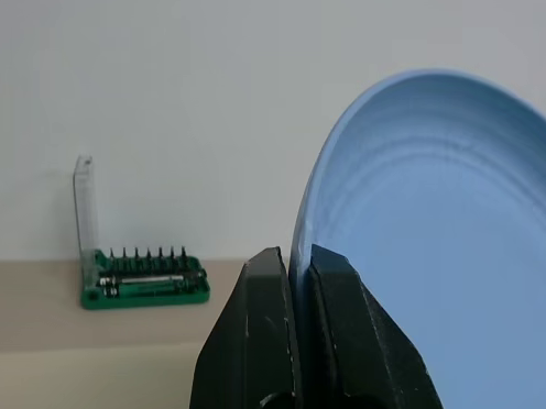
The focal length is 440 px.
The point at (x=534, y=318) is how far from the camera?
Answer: about 0.170 m
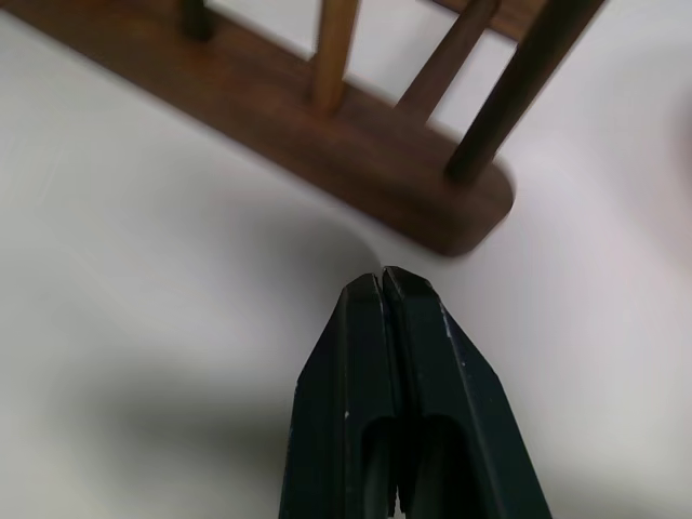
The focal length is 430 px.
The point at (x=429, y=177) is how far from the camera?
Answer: about 0.110 m
